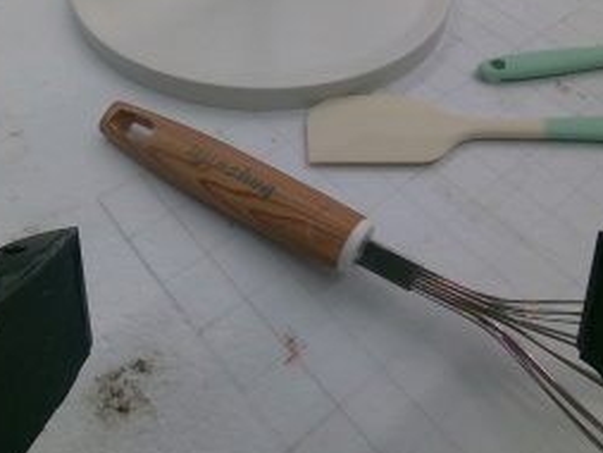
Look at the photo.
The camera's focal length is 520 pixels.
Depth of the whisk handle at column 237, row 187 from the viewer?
About 18.6 cm.
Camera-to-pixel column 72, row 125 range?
About 22.1 cm.
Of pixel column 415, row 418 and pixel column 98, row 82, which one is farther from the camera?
Pixel column 98, row 82.
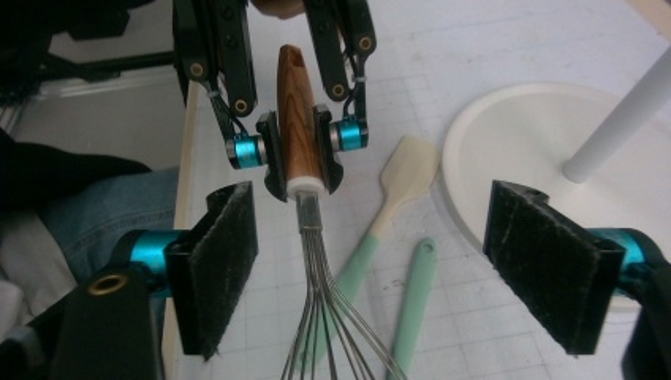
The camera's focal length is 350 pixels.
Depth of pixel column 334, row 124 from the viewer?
About 16.1 cm.
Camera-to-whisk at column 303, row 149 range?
About 16.7 cm.
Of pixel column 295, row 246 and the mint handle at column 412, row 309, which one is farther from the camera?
Pixel column 295, row 246.
